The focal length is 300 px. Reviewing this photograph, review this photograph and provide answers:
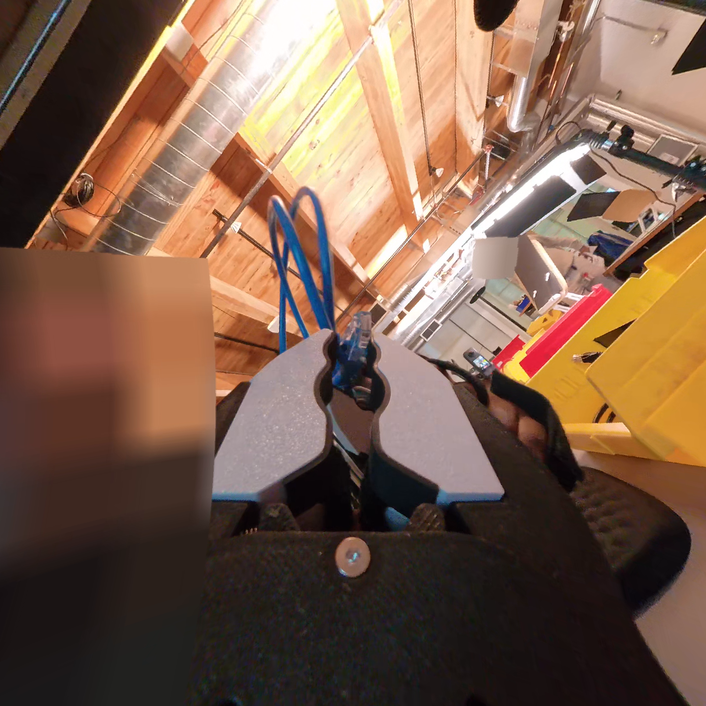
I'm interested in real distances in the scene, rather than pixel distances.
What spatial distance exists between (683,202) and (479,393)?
9.234 feet

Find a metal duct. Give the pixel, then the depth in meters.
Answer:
[183,153], 1.536 meters

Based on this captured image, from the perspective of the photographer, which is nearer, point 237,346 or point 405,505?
point 405,505

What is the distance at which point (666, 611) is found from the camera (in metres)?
0.169

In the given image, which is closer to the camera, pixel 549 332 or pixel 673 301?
pixel 673 301

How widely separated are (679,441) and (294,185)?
2.926 m

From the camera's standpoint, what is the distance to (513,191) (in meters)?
0.775

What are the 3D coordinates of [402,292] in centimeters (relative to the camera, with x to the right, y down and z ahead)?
(82.6, -101.2, 498.6)

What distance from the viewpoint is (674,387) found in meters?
0.221

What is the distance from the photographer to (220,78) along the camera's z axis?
4.802 ft

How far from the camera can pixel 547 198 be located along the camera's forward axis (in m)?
0.735

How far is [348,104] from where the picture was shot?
283.9 centimetres

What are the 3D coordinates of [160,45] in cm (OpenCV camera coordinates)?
(-74.5, -118.9, 114.6)

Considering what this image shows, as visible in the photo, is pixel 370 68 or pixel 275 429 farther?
pixel 370 68

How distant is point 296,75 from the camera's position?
2.363m

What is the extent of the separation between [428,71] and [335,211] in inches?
68.52

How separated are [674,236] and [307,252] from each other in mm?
3359

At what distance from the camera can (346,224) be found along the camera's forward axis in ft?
13.192
